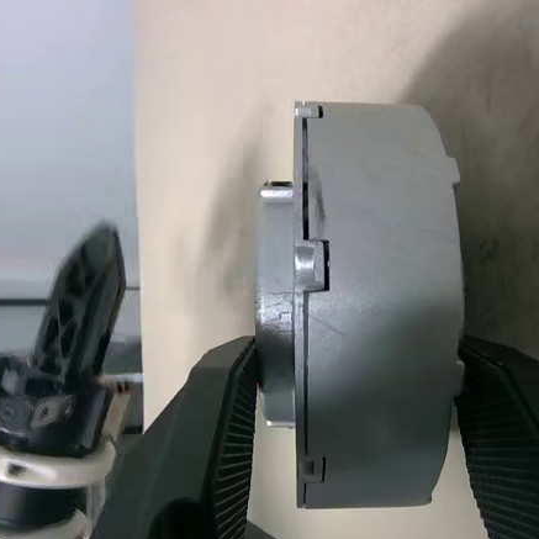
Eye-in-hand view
<question>Work out how long the grey motor housing is. Answer in centimeters. Return JSON.</question>
<answer>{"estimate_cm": 8.0}</answer>
<question>What is the distance between the camera and the grey motor housing, in centimeters? Return JSON.</question>
<answer>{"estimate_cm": 7.9}</answer>
<question>To grasp the grey motor housing, what opening width is needed, in centimeters? Return JSON.</question>
<answer>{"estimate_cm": 3.6}</answer>
